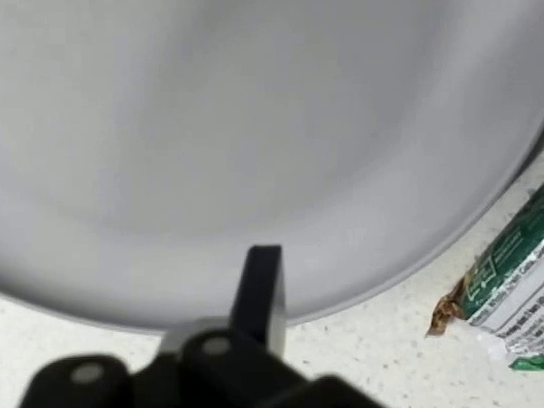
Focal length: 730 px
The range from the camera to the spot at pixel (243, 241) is 9.9 inches.
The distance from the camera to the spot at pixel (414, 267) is 9.0 inches.
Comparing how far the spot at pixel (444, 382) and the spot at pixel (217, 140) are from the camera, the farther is the spot at pixel (444, 382).
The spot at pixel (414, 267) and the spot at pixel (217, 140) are 2.9 inches apart.
